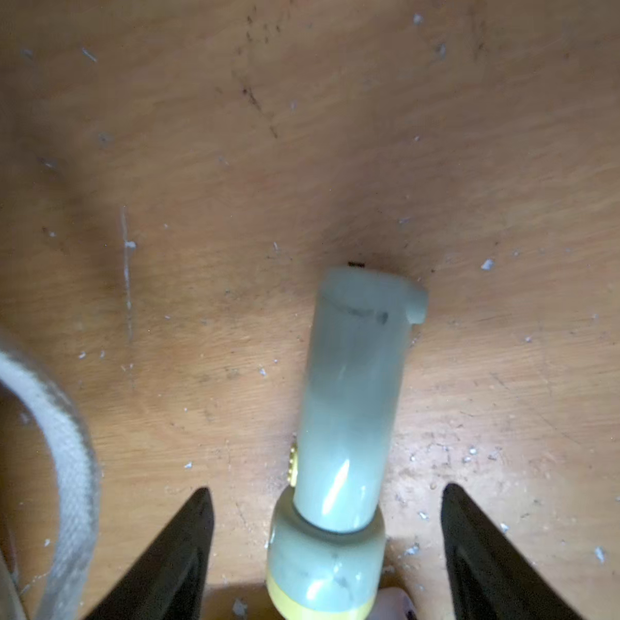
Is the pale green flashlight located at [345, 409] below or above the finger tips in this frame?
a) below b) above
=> b)
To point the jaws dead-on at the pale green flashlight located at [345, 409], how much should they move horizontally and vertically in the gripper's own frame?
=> Right 0.006 metres and up 0.007 metres.
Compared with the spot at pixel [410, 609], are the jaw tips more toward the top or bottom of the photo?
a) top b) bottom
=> a)
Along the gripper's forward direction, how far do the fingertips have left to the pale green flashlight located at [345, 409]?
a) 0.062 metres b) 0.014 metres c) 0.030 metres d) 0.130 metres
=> c)
